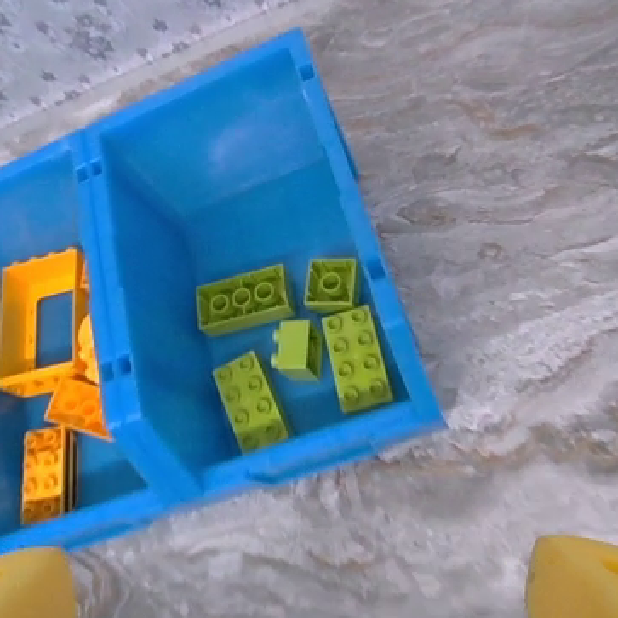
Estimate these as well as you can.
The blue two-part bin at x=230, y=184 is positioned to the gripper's left.
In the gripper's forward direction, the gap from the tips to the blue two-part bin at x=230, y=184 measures 16.3 inches.
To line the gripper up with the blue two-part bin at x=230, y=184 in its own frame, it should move 1.7 inches left and 1.8 inches down.
